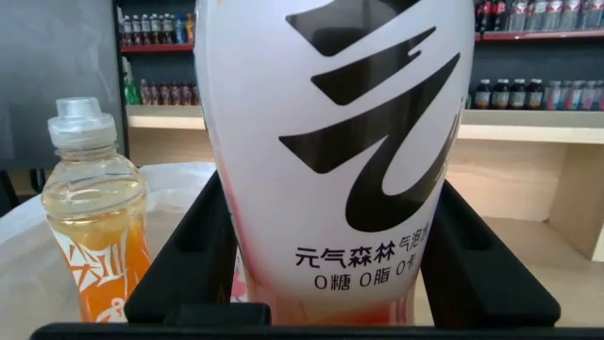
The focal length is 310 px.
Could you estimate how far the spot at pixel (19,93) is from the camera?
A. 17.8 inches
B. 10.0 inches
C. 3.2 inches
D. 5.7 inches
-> A
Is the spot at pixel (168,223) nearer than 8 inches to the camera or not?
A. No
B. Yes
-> A
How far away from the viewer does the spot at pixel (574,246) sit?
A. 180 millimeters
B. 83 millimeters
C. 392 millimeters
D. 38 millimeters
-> C
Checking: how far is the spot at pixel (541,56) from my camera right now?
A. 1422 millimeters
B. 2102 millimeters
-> A
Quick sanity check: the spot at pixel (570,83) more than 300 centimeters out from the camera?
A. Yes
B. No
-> B
